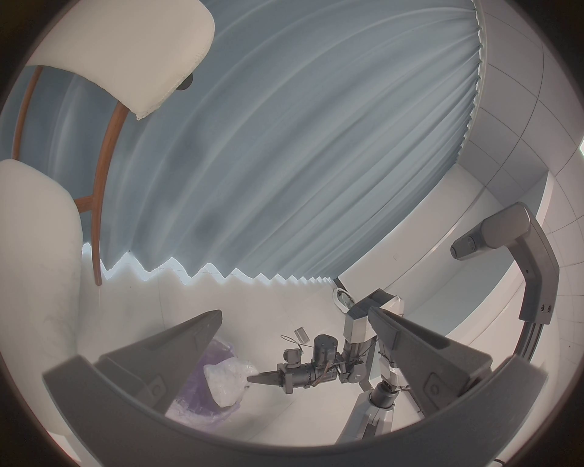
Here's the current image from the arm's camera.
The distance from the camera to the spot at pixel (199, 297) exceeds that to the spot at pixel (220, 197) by 5.0 inches.
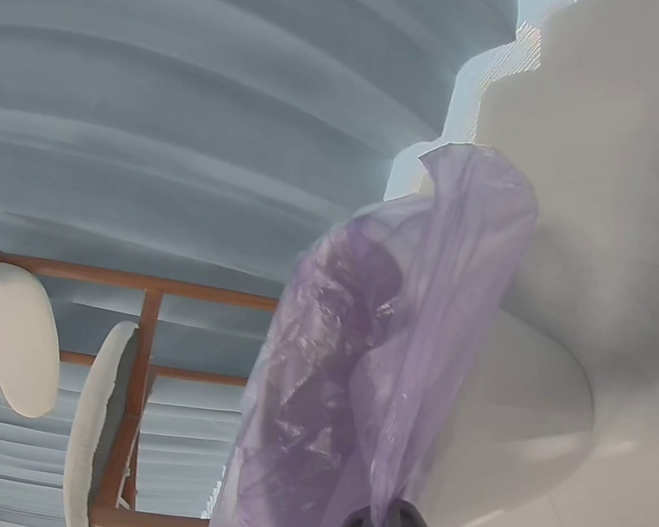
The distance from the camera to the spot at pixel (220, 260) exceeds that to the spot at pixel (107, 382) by 10.5 inches.
